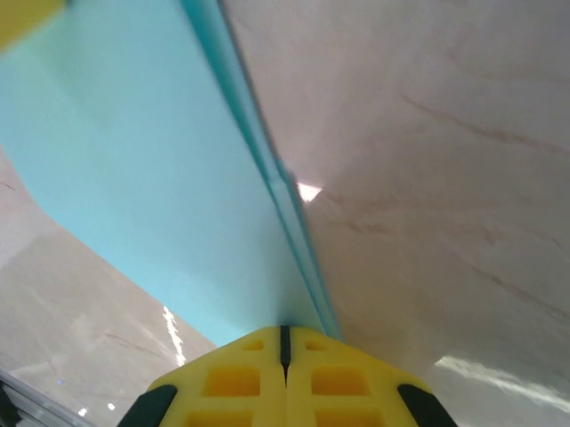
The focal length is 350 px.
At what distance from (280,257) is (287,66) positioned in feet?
0.135

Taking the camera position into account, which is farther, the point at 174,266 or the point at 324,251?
the point at 174,266

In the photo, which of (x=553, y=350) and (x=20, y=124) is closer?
(x=553, y=350)

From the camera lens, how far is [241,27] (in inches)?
2.44

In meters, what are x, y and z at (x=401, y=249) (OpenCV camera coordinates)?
(0.023, 0.007, 0.068)

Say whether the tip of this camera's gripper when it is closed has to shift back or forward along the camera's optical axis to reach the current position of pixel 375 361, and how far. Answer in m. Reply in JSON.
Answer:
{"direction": "back", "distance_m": 0.023}

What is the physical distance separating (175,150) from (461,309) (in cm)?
7.0

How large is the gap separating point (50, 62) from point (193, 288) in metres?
0.069

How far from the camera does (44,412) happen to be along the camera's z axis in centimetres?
23.9

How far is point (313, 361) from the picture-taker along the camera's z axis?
7.1cm

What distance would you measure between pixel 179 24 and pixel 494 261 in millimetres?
73

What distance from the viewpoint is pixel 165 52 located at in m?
0.071

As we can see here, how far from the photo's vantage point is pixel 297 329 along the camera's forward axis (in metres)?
0.086

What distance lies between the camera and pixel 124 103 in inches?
3.21

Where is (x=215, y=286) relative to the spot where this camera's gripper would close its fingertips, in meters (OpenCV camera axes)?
(-0.019, -0.015, 0.004)

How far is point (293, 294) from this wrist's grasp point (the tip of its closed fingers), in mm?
18

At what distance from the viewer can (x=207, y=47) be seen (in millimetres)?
66

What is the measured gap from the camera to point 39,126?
0.099 m

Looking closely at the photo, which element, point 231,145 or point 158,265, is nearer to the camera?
point 231,145

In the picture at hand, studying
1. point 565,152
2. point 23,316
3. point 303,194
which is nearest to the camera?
point 565,152

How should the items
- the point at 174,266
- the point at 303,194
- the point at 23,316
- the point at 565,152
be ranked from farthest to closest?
the point at 23,316 > the point at 174,266 > the point at 303,194 > the point at 565,152

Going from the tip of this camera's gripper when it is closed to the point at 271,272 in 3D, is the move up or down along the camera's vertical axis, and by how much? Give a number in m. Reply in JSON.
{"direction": "up", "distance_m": 0.021}

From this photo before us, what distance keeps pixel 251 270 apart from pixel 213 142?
3.3 cm

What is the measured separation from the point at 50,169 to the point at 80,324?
0.075 metres

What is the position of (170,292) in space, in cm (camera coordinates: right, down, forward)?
(-3.4, 2.4, 10.8)

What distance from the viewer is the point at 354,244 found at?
2.84 inches

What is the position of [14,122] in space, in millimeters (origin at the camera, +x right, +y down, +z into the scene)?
(-80, -28, 104)
